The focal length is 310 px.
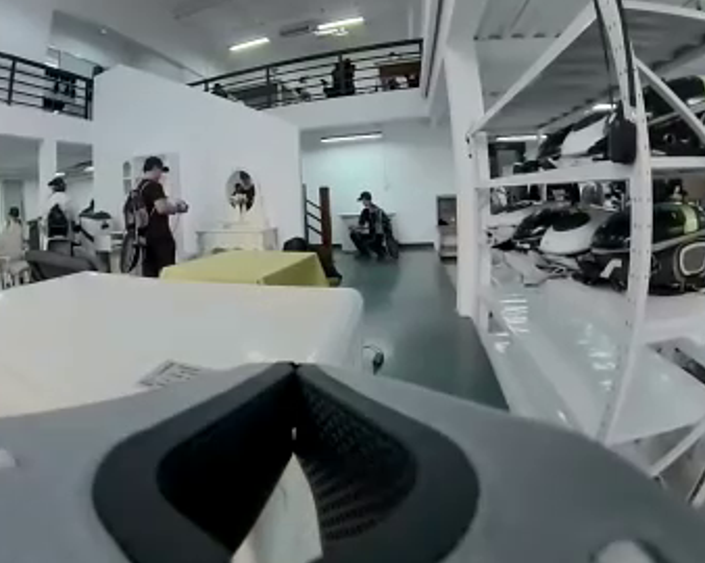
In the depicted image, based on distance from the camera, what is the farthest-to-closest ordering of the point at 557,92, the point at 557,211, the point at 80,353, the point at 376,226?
the point at 376,226
the point at 557,211
the point at 557,92
the point at 80,353

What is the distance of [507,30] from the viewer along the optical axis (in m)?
2.255

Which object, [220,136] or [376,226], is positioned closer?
[220,136]

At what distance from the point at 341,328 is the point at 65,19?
690.3 cm

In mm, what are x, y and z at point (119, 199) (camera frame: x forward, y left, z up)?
(3755, 3408, 1089)

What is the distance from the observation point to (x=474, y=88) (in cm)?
224.5

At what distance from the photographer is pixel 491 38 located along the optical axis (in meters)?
2.429

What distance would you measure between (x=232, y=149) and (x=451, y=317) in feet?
10.324

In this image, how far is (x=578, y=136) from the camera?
38.89 inches

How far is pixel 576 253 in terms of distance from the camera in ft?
3.904

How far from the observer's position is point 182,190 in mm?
3660

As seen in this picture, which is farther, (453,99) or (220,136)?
(220,136)

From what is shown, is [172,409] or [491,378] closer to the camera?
[172,409]

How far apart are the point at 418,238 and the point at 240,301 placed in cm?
549.9

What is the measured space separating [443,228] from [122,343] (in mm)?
5666

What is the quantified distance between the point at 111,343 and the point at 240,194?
12.494ft

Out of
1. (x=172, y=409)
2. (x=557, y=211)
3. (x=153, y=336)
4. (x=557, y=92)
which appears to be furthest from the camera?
(x=557, y=211)

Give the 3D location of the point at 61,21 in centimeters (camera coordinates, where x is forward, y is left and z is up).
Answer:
(272.6, 484.9, 417.1)

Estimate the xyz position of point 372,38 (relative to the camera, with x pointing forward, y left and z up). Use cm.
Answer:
(477.5, -52.4, 442.7)

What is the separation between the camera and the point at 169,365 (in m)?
0.165

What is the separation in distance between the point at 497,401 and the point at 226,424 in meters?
1.979

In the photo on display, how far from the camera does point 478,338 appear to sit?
2513 mm

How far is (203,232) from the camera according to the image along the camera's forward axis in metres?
3.622
